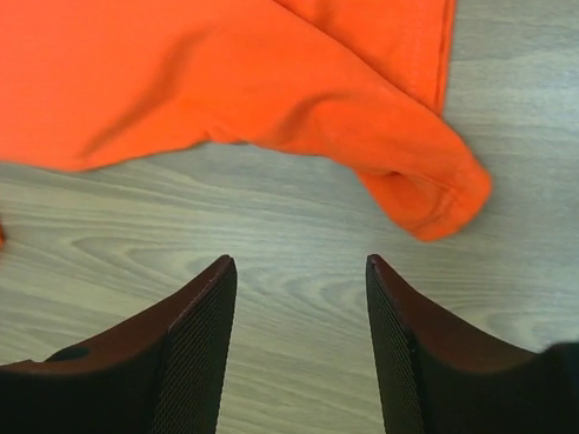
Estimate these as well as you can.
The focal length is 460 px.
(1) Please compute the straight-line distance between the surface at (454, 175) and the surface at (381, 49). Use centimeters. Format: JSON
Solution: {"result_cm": 7.1}
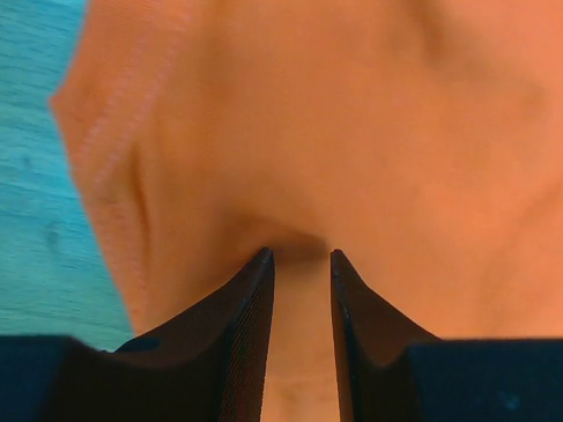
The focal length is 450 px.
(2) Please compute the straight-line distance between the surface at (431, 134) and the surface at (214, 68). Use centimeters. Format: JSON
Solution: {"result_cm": 7.7}
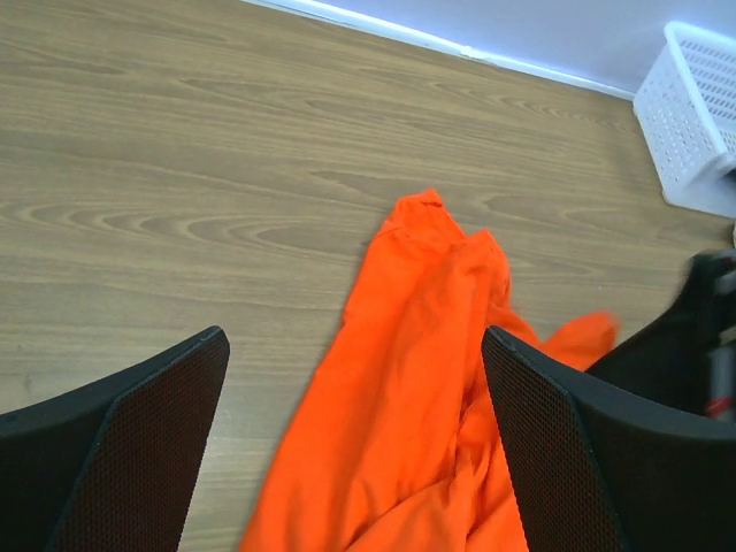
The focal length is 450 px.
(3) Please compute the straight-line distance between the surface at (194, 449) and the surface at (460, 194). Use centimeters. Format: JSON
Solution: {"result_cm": 41.2}
